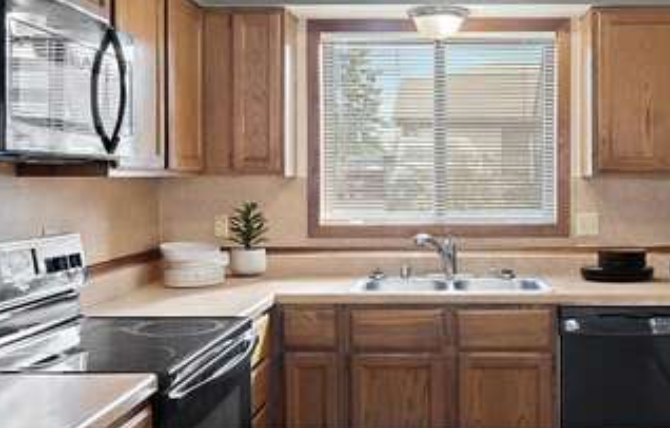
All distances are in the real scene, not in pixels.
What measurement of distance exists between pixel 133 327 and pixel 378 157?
1.64 metres

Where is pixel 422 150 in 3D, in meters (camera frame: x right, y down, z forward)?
(0.43, -0.31, 3.89)

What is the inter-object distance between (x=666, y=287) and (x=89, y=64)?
93.7 inches

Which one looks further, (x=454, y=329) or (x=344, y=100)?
(x=344, y=100)

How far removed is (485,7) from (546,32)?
1.52ft

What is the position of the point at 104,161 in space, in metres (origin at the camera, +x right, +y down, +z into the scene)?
(-0.66, -0.16, 2.42)

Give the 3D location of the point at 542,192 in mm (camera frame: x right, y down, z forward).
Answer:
(1003, -101, 3817)

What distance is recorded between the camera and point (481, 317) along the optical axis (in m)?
3.19

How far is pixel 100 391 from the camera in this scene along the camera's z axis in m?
1.84

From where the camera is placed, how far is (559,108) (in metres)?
3.77

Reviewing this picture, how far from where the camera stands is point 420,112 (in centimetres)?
388

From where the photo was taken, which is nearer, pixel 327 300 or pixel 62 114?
pixel 62 114

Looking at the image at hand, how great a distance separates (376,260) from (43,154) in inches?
79.9

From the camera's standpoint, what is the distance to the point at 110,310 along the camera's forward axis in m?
3.02

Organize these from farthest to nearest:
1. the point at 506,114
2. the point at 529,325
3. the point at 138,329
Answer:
the point at 506,114 > the point at 529,325 > the point at 138,329

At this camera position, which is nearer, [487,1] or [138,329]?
[138,329]

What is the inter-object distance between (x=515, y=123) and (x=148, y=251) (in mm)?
1803

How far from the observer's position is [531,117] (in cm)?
381

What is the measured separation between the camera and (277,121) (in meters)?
3.59

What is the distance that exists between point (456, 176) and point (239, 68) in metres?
1.14

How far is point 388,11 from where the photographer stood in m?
3.72

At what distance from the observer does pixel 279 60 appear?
11.8 feet

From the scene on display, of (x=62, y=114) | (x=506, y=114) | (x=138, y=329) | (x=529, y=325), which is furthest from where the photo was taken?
(x=506, y=114)
